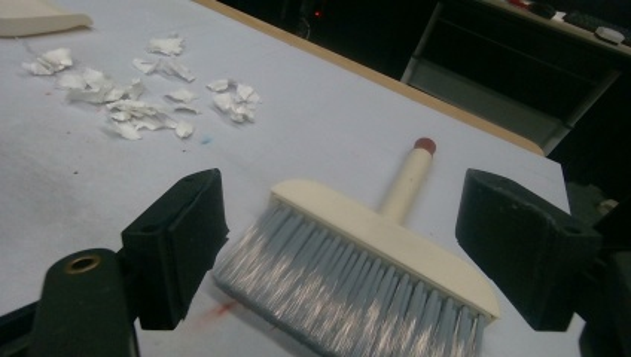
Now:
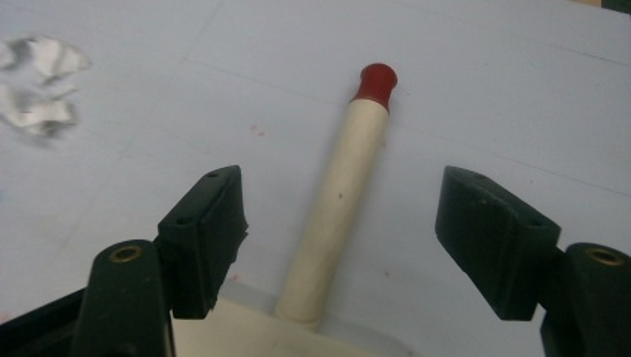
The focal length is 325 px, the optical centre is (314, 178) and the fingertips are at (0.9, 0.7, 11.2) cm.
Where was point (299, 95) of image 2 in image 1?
[378, 145]
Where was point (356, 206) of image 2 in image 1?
[415, 194]
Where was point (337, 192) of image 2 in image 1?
[409, 177]
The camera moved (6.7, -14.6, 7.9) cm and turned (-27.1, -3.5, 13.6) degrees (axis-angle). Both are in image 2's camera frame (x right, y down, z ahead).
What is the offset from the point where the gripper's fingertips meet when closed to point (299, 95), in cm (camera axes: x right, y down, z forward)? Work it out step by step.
In image 1: (378, 145)
Lens distortion: small
Without the rotation = (378, 145) rotated by (27.1, 3.5, -13.6) degrees = (381, -54)
Shift in y = -54 - 95 = -149 px
Pixels from centre = -54 - 178 = -232 px
Depth = (focal length * move down - pixels from centre * move ahead) / shift = (325 * (-14.6) - (-232) * 7.9) / (-149) = (-4745 - (-1832.8)) / (-149) = -2912.2 / (-149) = 19.5 cm
Right of the camera = (x - centre x) * depth / focal length = (299 - 314) * 19.5 / 325 = -0.9 cm
Down from the camera = (y - centre y) * depth / focal length = (95 - 178) * 19.5 / 325 = -5.0 cm
Offset = (right, down, depth) - fingertips = (-0.9, -5.0, 19.5) - (0.9, 0.7, 11.2) = (-1.8, -5.7, 8.3) cm
If I closed now, would that point be between the fingertips? no
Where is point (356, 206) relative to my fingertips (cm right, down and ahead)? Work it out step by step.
In image 1: (415, 194)
Lens distortion: small
Without the rotation = (415, 194) rotated by (27.1, 3.5, -13.6) degrees = (432, -1)
Shift in y = -1 - 206 = -207 px
Pixels from centre = -1 - 178 = -179 px
Depth = (focal length * move down - pixels from centre * move ahead) / shift = (325 * (-14.6) - (-179) * 7.9) / (-207) = (-4745 - (-1414.1)) / (-207) = -3330.9 / (-207) = 16.1 cm
Right of the camera = (x - centre x) * depth / focal length = (356 - 314) * 16.1 / 325 = 2.1 cm
Down from the camera = (y - centre y) * depth / focal length = (206 - 178) * 16.1 / 325 = 1.4 cm
Offset = (right, down, depth) - fingertips = (2.1, 1.4, 16.1) - (0.9, 0.7, 11.2) = (1.2, 0.7, 4.9) cm
If I closed now, would that point be between the fingertips? no
